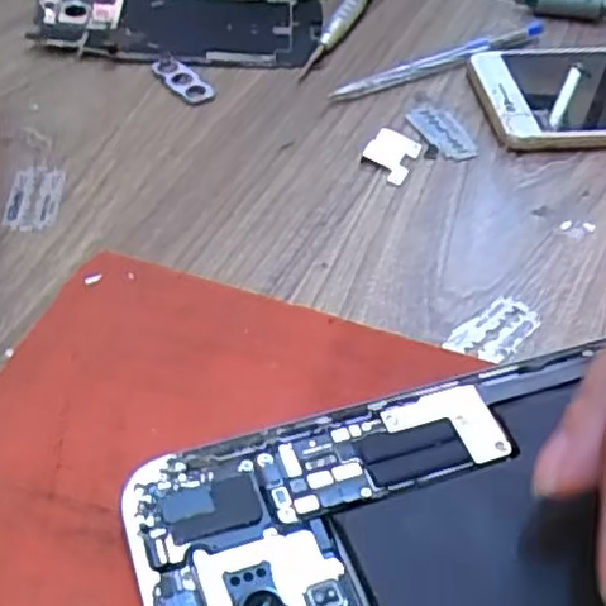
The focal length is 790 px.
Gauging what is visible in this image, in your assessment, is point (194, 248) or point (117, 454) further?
point (194, 248)

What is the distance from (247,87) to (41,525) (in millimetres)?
266

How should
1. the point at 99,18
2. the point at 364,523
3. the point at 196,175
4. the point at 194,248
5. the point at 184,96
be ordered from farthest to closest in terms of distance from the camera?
the point at 99,18 > the point at 184,96 > the point at 196,175 > the point at 194,248 > the point at 364,523

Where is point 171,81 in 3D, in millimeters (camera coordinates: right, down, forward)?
(-67, -112, 405)

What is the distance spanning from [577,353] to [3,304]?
0.661ft

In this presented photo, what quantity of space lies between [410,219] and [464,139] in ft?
0.209

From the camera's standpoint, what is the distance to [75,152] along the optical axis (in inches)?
14.20

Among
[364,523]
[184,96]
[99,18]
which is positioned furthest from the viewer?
[99,18]

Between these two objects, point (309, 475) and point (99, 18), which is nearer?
point (309, 475)

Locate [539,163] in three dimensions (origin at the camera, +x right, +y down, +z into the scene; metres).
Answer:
(0.107, -0.063, 0.364)

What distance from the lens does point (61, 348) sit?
0.734 feet

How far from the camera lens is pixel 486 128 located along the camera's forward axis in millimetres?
381

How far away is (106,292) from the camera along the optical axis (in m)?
0.241

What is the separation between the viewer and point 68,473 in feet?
0.643

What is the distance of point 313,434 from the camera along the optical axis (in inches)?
7.94

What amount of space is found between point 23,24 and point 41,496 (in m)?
0.322

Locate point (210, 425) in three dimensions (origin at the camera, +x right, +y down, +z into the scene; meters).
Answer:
(-0.025, 0.033, 0.209)

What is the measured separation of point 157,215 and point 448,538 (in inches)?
7.75

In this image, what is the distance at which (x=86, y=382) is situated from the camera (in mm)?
216

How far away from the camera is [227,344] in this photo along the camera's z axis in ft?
0.751

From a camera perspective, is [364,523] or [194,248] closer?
[364,523]

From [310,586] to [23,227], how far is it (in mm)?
213

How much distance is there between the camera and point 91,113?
381mm
